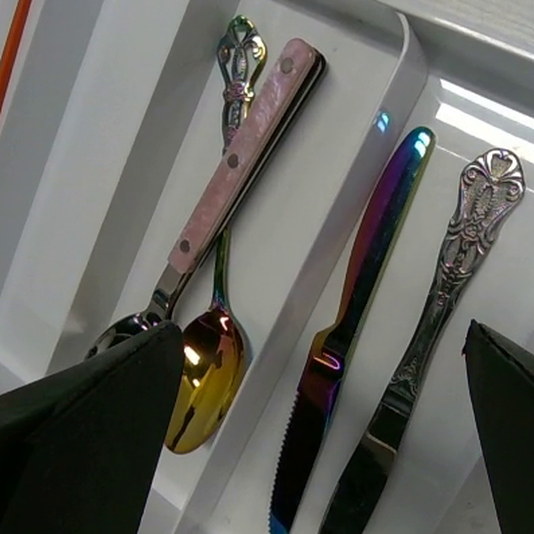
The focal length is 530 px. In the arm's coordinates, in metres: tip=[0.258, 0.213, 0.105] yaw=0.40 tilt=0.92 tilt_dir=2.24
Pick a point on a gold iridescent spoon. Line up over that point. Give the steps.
Gold iridescent spoon: pixel (215, 340)
Spot straight below the gripper: (400, 309)
Offset right in the picture ≈ -0.083 m
Offset up in the picture ≈ -0.016 m
Picture right, in the arm's axes = (cos(yaw), sin(yaw)) = (cos(0.40), sin(0.40)) = (0.921, 0.389)
Picture up, in the arm's axes = (-sin(yaw), cos(yaw)) = (-0.389, 0.921)
Move = offset right · picture right + offset up · picture up = -0.083 · (0.921, 0.389) + (-0.016) · (-0.389, 0.921) = (-0.070, -0.047) m
Target = tip + move = (0.258, 0.213) + (-0.070, -0.047) = (0.188, 0.166) m
Length of the move = √((-0.070)² + (-0.047)²) = 0.084 m
Lined up already (within 0.02 m)? 0.084 ≥ 0.02, so no
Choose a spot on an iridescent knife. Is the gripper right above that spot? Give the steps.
Iridescent knife: pixel (386, 210)
Spot straight below the gripper: (400, 309)
Offset right in the picture ≈ -0.005 m
Offset up in the picture ≈ 0.044 m
Picture right, in the arm's axes = (cos(yaw), sin(yaw)) = (cos(0.40), sin(0.40)) = (0.921, 0.389)
Picture up, in the arm's axes = (-sin(yaw), cos(yaw)) = (-0.389, 0.921)
Move = offset right · picture right + offset up · picture up = -0.005 · (0.921, 0.389) + 0.044 · (-0.389, 0.921) = (-0.022, 0.039) m
Target = tip + move = (0.258, 0.213) + (-0.022, 0.039) = (0.236, 0.252) m
Length of the move = √((-0.022)² + 0.039²) = 0.045 m
Lined up (within 0.02 m)? 0.045 ≥ 0.02, so no
